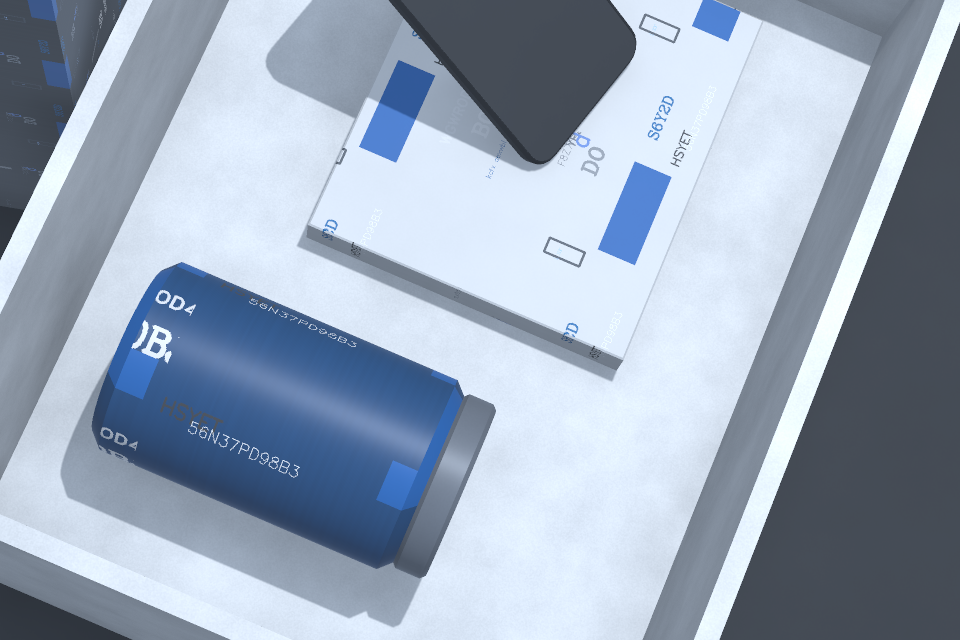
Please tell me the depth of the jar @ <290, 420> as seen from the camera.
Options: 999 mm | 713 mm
999 mm
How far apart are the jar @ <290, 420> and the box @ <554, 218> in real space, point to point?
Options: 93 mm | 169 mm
169 mm
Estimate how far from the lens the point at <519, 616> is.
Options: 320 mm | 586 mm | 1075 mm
1075 mm
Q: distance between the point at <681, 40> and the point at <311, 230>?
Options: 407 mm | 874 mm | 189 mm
189 mm
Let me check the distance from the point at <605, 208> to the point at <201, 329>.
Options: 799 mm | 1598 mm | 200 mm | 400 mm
200 mm
